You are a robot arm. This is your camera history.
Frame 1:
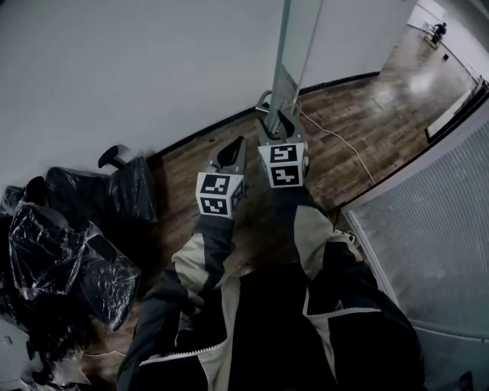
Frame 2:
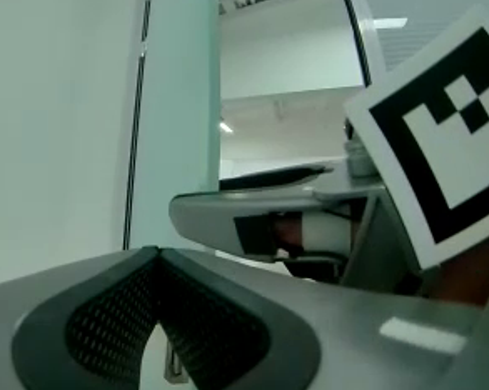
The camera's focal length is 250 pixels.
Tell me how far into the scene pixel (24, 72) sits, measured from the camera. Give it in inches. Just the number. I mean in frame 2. 21.2
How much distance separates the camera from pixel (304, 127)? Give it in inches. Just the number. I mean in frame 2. 131.7
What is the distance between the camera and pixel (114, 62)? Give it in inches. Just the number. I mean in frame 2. 34.3
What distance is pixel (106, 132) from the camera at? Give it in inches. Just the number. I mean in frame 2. 34.6
